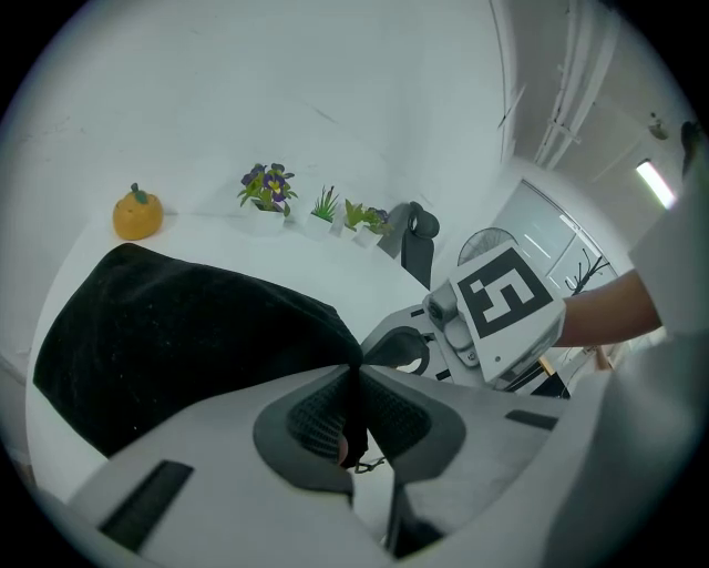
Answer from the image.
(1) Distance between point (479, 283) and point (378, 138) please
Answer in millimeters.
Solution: 581
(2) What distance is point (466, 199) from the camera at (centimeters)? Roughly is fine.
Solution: 134
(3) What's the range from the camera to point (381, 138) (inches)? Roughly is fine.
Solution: 18
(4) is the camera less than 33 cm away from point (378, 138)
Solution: No.
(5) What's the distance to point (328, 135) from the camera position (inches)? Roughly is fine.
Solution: 14
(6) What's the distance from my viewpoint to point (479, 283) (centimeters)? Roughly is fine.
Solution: 11
